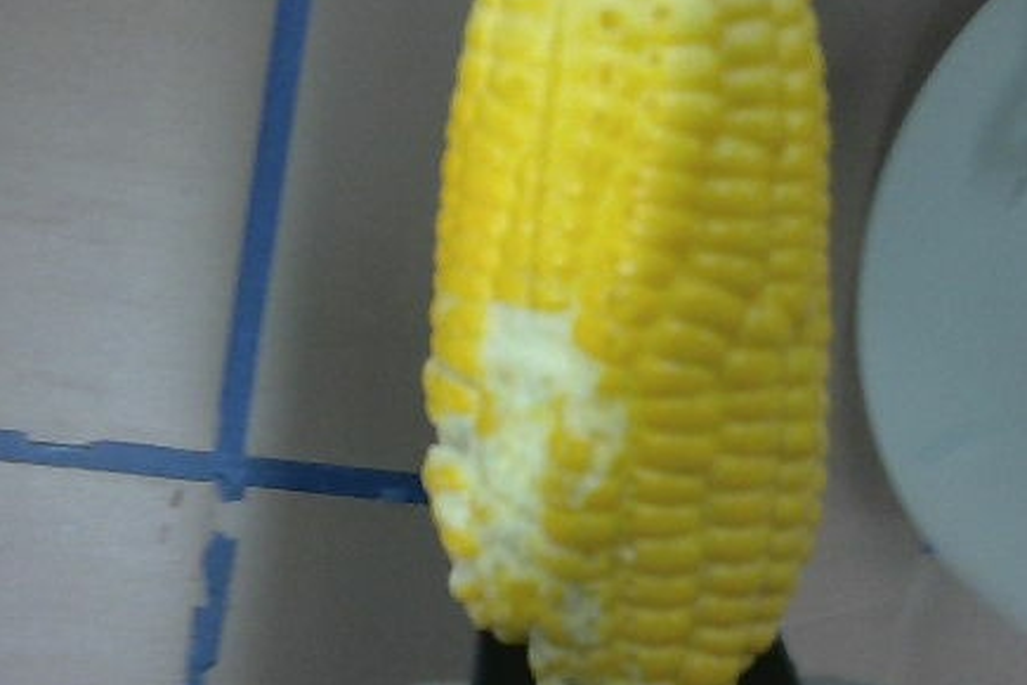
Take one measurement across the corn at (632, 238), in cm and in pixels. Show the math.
Actual span ≈ 4.4 cm
Opposite edges: (438, 234), (825, 242)
Span in pixels = √((825 - 438)² + (242 - 234)²) = 387 px
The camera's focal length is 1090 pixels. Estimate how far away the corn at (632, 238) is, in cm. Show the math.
Depth = focal length × actual span / span in pixels = 1090 × 4.4 / 387 = 12.4 cm
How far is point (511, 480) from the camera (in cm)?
11.9
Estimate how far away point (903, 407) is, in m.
0.318
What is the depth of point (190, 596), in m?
0.355
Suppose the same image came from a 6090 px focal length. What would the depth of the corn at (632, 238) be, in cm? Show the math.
Depth = focal length × actual span / span in pixels = 6090 × 4.4 / 387 = 69.2 cm
